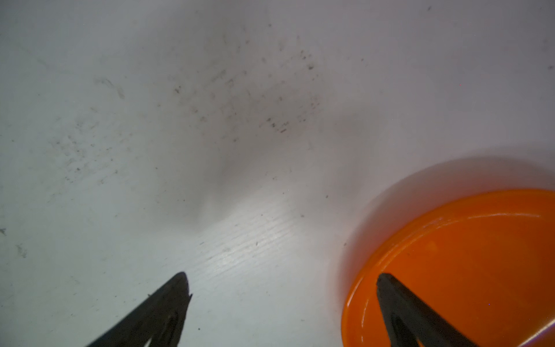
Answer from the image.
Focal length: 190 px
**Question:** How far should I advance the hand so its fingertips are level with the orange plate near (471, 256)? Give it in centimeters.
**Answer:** Around 1.7 centimeters

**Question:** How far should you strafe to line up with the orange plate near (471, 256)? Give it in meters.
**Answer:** 0.108 meters right

